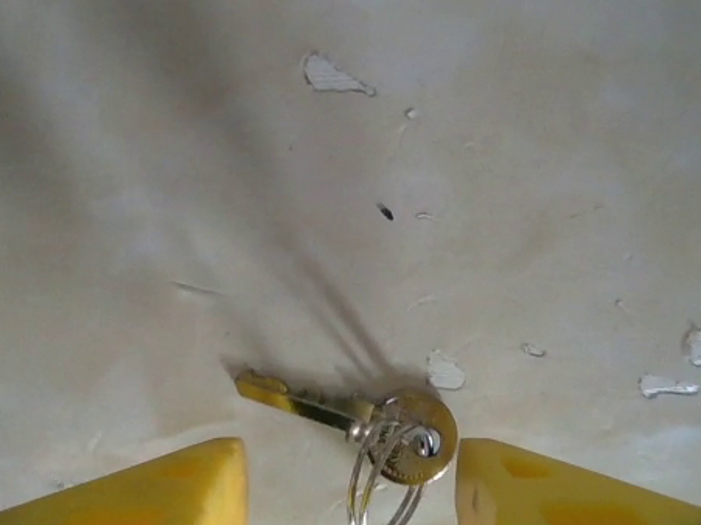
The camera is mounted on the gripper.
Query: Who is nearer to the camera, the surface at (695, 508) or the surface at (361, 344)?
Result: the surface at (695, 508)
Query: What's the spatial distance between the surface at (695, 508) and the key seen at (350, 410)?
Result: approximately 5.6 centimetres
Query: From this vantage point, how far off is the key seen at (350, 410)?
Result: approximately 10.9 centimetres
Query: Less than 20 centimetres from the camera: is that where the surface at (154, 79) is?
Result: yes
